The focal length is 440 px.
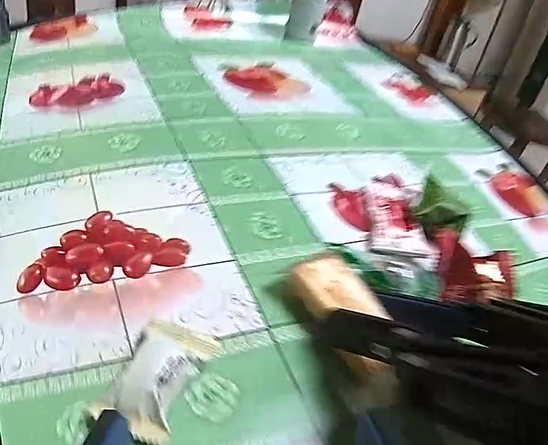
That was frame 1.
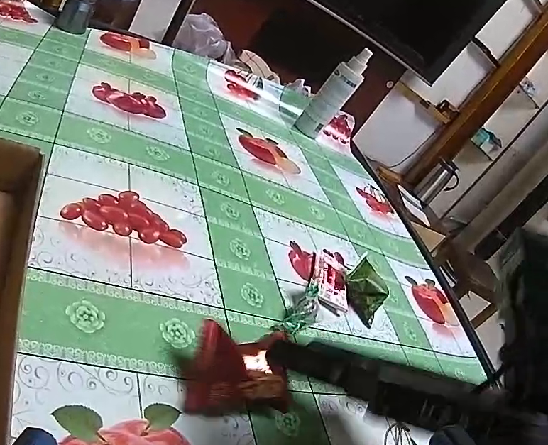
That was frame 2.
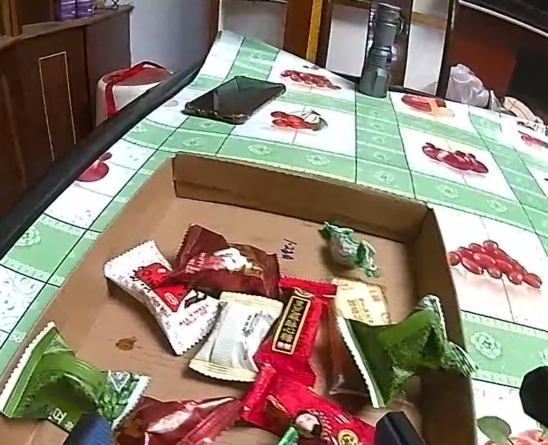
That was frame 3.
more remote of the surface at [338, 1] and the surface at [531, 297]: the surface at [338, 1]
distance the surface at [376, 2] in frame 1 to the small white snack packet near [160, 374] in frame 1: 224.1 cm
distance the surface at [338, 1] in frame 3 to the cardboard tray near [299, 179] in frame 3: 141.3 cm
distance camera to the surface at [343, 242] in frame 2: 48.2 cm
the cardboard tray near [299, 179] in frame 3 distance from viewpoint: 32.4 cm
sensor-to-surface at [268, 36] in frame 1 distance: 55.9 cm
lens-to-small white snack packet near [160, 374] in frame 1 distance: 16.1 cm
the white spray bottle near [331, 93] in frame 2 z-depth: 67.0 cm
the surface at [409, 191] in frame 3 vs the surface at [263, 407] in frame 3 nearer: the surface at [263, 407] in frame 3
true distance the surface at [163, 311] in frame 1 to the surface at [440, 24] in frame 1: 243.5 cm
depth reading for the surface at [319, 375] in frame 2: 19.9 cm
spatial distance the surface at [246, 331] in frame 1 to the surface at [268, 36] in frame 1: 46.8 cm
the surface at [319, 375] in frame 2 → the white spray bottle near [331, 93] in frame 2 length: 55.1 cm
